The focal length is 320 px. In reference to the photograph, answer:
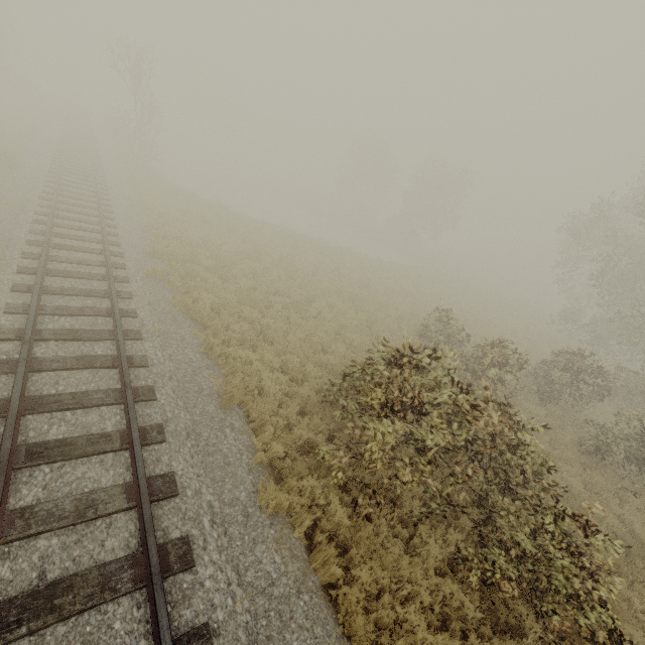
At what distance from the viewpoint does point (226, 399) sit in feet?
22.6

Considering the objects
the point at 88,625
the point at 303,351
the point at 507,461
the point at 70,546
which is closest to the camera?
the point at 88,625

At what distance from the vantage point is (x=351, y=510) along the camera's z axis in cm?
614

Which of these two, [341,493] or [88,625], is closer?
[88,625]

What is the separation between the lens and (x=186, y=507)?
480 cm

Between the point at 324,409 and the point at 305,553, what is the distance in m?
3.43

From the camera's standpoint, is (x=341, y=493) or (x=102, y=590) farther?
(x=341, y=493)

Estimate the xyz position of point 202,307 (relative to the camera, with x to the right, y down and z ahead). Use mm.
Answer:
(-3801, -461, 10180)

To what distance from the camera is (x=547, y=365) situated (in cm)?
1416

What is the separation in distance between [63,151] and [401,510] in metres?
26.8

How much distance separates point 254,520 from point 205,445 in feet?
5.36

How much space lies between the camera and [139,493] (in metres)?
4.55

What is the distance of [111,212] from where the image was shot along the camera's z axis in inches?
566

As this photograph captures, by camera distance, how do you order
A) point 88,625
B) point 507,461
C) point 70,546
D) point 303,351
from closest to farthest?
point 88,625 < point 70,546 < point 507,461 < point 303,351

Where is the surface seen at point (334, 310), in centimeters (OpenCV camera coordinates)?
(52, -52, 1449)

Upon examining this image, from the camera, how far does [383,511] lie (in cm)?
632

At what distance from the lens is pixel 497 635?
203 inches

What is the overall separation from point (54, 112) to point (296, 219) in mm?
28140

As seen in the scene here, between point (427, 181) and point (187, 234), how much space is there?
34.7m

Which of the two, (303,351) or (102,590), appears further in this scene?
(303,351)

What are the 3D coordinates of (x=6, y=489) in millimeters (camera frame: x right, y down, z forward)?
(-4057, 2141, 4141)
